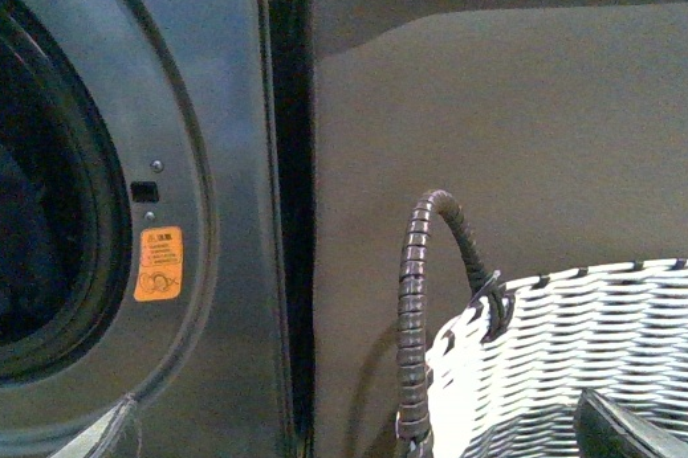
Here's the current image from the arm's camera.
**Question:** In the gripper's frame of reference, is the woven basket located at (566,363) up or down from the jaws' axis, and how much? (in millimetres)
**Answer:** It's 161 millimetres down in the gripper's frame.

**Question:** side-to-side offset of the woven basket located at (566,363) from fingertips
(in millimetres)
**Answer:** 178 millimetres right, more or less.

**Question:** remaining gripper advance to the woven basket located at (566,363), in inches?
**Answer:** About 8.6 inches.

